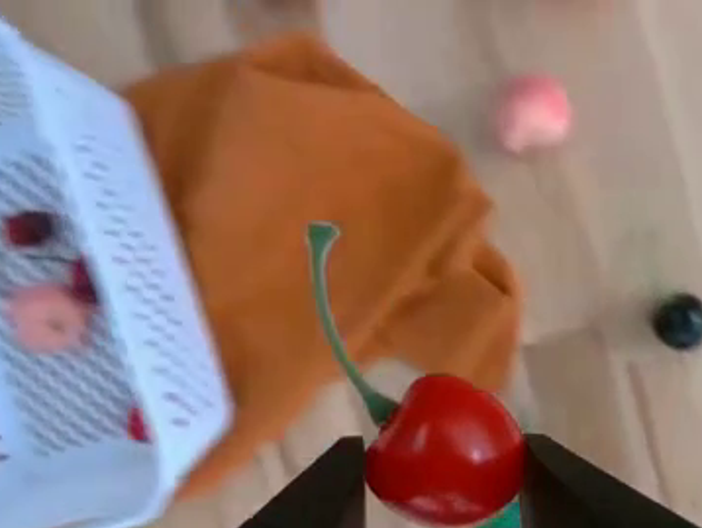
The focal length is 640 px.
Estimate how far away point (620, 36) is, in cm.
27.8
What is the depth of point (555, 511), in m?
0.08
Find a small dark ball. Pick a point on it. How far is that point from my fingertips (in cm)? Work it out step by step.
Where the fingertips would meet: pixel (452, 461), depth: about 10.9 cm
Small dark ball: pixel (683, 320), depth: about 27.4 cm
Forward = object depth - fingertip depth = 27.4 - 10.9 = 16.5 cm
Right of the fingertips: about 11.6 cm
Down from the fingertips: about -3.3 cm
Straight-line distance = sqrt(forward^2 + right^2 + down^2) = sqrt(16.5^2 + 11.6^2 + (-3.3)^2) = 20.4 cm
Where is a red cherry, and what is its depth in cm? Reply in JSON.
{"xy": [442, 450], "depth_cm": 9.9}
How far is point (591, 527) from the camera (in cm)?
7.4
